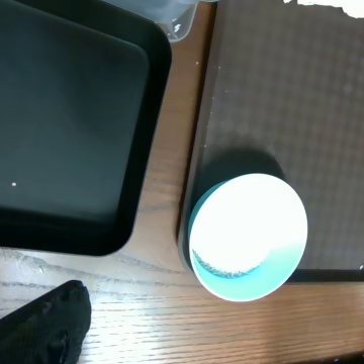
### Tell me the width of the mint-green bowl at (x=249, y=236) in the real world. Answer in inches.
4.6

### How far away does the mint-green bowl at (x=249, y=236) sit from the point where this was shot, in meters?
0.336

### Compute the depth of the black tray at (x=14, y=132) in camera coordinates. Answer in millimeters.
253

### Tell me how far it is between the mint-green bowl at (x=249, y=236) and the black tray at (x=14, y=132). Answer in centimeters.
22.5

